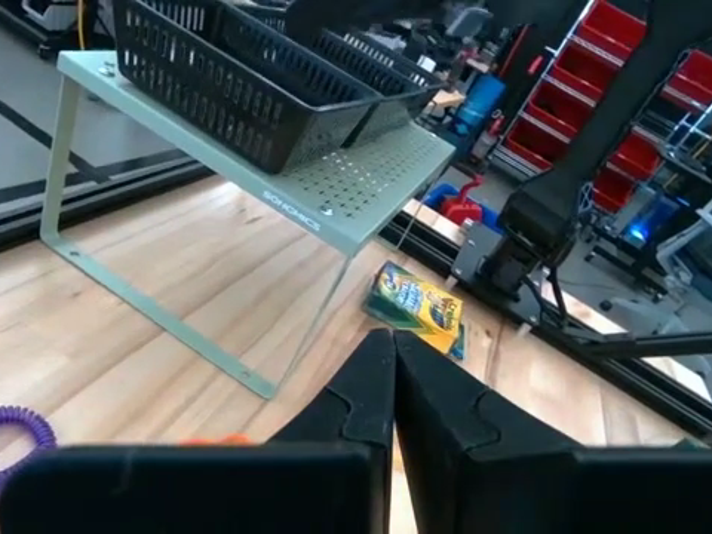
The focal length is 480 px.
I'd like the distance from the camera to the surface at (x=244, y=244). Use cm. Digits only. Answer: 49.1
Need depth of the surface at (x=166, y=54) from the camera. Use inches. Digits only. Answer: 10.7
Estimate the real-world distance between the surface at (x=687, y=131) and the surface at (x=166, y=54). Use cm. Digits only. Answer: 411.0
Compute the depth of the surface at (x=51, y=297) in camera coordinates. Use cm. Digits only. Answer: 34.0
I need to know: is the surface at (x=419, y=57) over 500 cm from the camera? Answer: nope
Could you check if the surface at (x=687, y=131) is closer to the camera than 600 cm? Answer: yep
